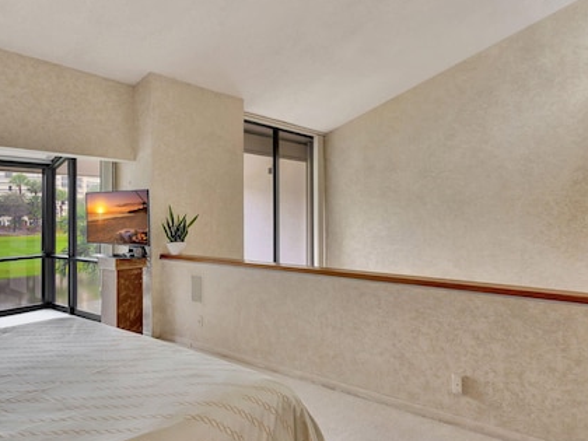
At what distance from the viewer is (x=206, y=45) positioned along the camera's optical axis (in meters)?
3.97

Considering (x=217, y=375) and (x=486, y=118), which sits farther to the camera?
(x=486, y=118)

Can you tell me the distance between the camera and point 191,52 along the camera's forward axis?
159 inches

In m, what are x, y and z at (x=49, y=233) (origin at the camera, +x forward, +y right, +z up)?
(5.49, -3.25, -0.17)

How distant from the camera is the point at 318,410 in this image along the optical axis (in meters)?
2.96

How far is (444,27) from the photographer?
15.1 ft

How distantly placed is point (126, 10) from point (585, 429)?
4.11 meters

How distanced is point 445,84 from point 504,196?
5.38ft

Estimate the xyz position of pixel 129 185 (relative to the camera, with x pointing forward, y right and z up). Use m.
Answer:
(4.64, -1.84, 0.39)

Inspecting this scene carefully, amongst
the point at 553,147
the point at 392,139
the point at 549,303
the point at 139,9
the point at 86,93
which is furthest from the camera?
the point at 392,139

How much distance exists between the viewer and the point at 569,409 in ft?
8.10

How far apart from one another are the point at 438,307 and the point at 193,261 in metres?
2.37

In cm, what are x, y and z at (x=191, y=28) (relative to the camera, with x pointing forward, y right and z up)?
(368, -92, 171)

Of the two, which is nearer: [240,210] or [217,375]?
[217,375]

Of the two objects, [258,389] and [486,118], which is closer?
[258,389]

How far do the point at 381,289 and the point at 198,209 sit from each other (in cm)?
251

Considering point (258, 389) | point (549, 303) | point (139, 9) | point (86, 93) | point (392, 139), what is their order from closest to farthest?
point (258, 389) < point (549, 303) < point (139, 9) < point (86, 93) < point (392, 139)

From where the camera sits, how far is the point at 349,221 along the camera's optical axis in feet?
22.2

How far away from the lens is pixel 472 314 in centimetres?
271

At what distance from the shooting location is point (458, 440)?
2641mm

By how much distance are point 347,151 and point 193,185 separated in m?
2.87

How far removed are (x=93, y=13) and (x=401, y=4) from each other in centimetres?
272

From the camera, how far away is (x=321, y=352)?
335 centimetres
